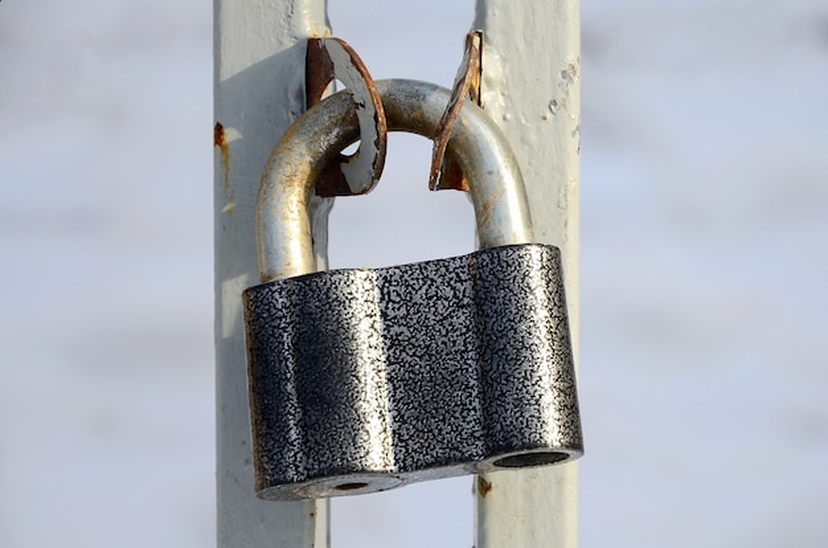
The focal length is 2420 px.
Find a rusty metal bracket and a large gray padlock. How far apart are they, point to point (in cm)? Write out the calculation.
Rusty metal bracket: at (451, 114), depth ≈ 56.1 cm
Large gray padlock: at (402, 327), depth ≈ 57.3 cm
Offset across the image ≈ 5.1 cm
Depth offset = 57.3 − 56.1 = 1.2 cm
Total distance = √(offset across the image² + depth offset²) = √(5.1² + 1.2²) = 5.2 cm
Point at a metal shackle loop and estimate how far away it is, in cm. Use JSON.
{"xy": [344, 130], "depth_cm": 58.6}
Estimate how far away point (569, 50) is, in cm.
62.7
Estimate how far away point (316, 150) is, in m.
0.586
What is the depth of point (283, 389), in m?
0.563
